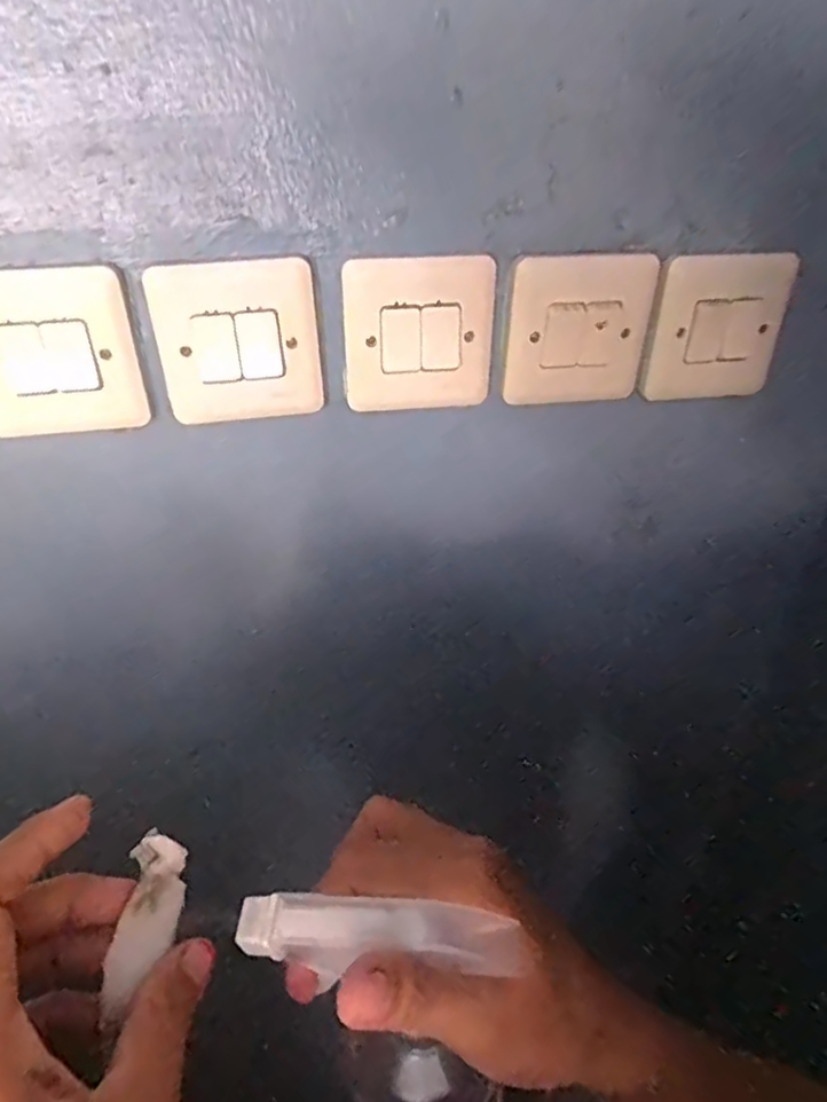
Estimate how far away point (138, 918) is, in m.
0.213
